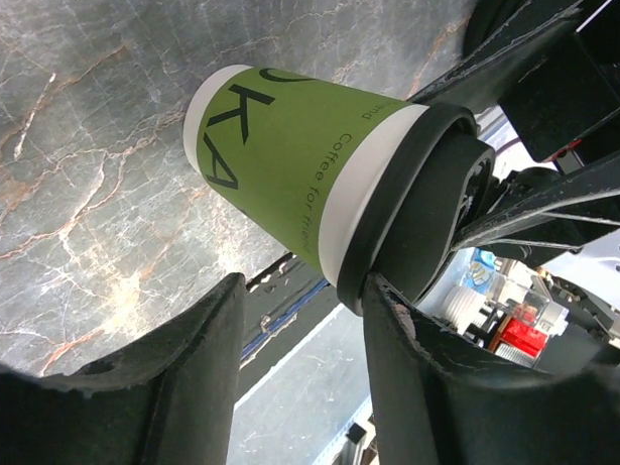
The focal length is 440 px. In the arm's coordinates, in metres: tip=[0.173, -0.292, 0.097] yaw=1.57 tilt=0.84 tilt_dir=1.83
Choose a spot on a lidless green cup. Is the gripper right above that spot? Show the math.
Lidless green cup: at (294, 137)
Going straight down, the gripper lands at: (146, 175)
Offset right in the image ≈ 0.028 m
Offset up in the image ≈ 0.033 m
Image right, in the arm's axes = (cos(yaw), sin(yaw)) = (cos(1.57), sin(1.57)) = (0.001, 1.000)
Image up, in the arm's axes = (-sin(yaw), cos(yaw)) = (-1.000, 0.001)
Move = offset right × image right + offset up × image up = 0.028 × (0.001, 1.000) + 0.033 × (-1.000, 0.001) = (-0.033, 0.028) m
Goal = tip + move = (0.173, -0.292) + (-0.033, 0.028) = (0.140, -0.264) m
Length of the move = √((-0.033)² + 0.028²) = 0.043 m
Lined up (within 0.02 m)? 0.043 ≥ 0.02, so no
